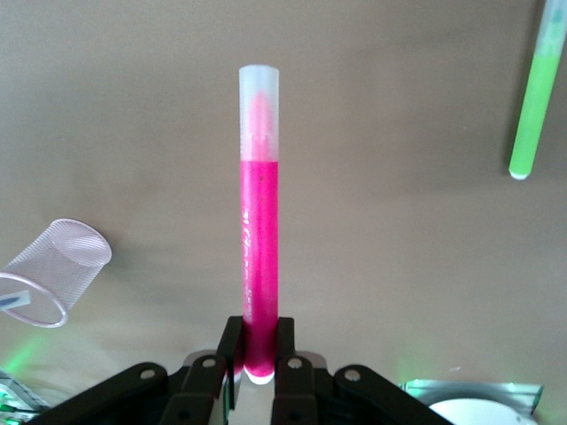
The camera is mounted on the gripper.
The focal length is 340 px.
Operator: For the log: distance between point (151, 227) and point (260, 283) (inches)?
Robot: 11.9
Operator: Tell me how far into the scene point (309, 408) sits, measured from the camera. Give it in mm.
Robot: 90
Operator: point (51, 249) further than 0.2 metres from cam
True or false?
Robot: True
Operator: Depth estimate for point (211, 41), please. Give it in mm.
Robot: 267
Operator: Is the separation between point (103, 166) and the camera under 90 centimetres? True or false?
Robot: True
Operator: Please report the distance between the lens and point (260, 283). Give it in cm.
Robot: 13.9
